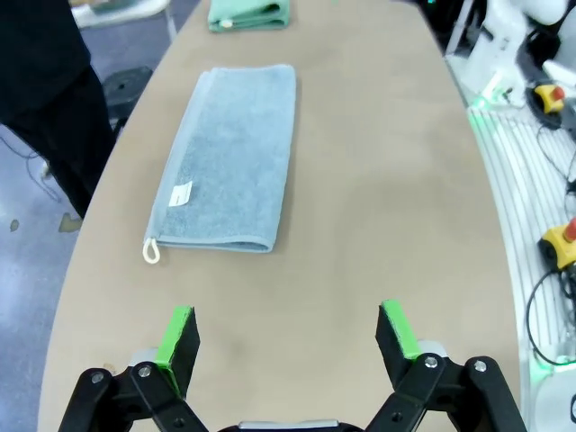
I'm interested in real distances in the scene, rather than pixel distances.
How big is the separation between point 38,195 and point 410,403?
2076 millimetres

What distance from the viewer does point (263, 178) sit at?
426mm

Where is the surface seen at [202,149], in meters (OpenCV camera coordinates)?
(-0.124, -0.105, 0.460)

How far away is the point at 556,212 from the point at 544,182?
0.278 feet

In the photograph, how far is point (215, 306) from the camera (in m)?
0.356

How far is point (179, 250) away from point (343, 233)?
20.4cm

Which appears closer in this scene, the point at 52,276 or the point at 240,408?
the point at 240,408

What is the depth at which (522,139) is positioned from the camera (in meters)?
0.674

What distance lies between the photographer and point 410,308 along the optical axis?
0.352m

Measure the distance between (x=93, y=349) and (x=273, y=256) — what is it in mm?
252

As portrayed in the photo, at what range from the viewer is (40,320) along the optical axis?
1.179 m

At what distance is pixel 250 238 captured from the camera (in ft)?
1.215

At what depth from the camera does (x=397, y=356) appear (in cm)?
10.6

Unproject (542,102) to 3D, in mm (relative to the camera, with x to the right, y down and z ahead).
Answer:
(769, -361, 718)

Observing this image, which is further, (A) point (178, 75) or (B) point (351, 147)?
(A) point (178, 75)

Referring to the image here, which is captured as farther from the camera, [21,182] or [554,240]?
[21,182]

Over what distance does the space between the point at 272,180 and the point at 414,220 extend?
194 mm

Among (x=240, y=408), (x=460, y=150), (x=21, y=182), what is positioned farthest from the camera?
(x=21, y=182)

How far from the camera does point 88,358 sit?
12.57 inches

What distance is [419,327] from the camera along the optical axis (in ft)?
1.116

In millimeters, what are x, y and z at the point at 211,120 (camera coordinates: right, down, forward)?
(-118, -161, 490)

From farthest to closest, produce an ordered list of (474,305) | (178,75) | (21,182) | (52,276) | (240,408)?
(21,182), (52,276), (178,75), (474,305), (240,408)

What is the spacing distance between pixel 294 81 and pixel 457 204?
32.8 cm
